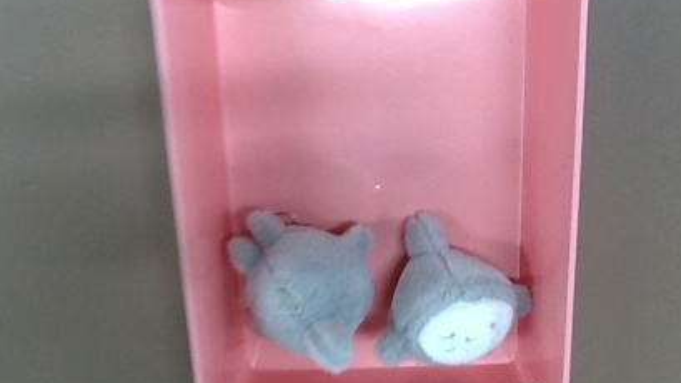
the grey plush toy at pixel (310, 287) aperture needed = 8.6 centimeters
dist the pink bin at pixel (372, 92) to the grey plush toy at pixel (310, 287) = 14.4 centimeters
